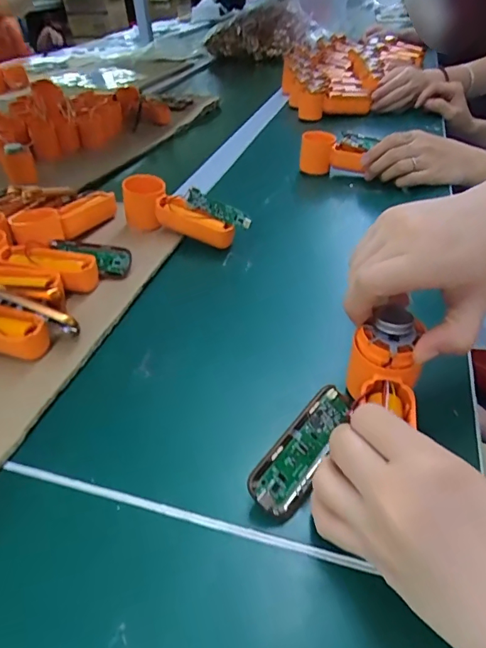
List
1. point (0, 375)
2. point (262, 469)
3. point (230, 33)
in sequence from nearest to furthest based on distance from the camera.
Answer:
1. point (262, 469)
2. point (0, 375)
3. point (230, 33)

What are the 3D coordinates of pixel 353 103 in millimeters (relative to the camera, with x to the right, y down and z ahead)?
(194, -388, 787)

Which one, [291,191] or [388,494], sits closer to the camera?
[388,494]

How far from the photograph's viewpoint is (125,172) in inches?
26.57

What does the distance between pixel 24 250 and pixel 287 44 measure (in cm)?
118.0

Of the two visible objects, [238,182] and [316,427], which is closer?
[316,427]

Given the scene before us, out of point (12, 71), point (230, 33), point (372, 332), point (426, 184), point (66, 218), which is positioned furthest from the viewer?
point (230, 33)

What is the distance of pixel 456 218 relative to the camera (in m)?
0.248

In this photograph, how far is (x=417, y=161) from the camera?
53.5 cm

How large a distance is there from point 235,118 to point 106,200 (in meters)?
0.642

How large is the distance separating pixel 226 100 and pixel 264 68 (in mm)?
393

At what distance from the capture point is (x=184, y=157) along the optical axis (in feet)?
2.784

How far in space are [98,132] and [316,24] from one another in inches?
36.27

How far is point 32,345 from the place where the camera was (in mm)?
321

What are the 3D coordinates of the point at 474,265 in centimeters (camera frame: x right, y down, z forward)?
(12.5, -3.2, 24.2)

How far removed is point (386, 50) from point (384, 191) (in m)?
0.728

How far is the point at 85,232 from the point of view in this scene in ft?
1.565

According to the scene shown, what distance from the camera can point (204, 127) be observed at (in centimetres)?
90.6

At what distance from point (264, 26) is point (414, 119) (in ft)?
2.652

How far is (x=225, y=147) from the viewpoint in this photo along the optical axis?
710 millimetres

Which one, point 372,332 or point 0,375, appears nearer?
point 372,332

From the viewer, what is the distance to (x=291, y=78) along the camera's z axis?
2.942ft

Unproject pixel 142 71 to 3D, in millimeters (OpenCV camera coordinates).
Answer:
(-269, -678, 1205)
